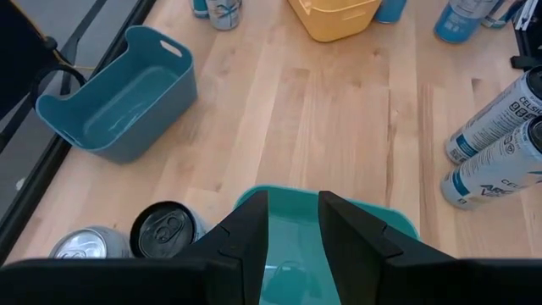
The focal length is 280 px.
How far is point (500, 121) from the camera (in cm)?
31.4
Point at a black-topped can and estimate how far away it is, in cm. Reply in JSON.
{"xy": [168, 228], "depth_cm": 22.7}
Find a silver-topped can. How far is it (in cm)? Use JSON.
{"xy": [95, 241], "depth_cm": 25.7}
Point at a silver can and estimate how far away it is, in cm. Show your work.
Location: (501, 172)
Endpoints: (487, 148), (515, 192)
Apparent span = sqrt((515 - 487)^2 + (192 - 148)^2) = 52 px
True span: about 5.3 cm
Distance from the camera = focal length * true span / apparent span = 280 * 5.3 / 52 = 28.5 cm
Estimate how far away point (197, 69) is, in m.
0.497
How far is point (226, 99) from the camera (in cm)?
46.8
